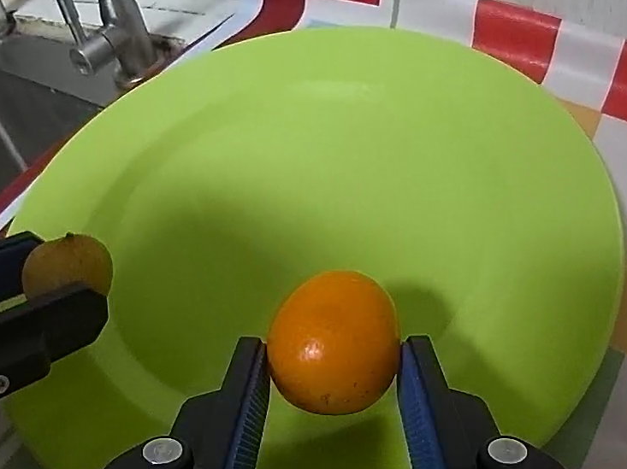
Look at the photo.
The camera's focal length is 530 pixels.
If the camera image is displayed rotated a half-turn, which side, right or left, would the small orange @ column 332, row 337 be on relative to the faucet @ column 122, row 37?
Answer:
Left
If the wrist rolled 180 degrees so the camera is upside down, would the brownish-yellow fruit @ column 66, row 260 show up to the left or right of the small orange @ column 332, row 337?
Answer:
Right
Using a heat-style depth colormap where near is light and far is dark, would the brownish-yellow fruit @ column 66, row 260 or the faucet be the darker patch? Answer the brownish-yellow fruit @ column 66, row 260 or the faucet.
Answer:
The faucet
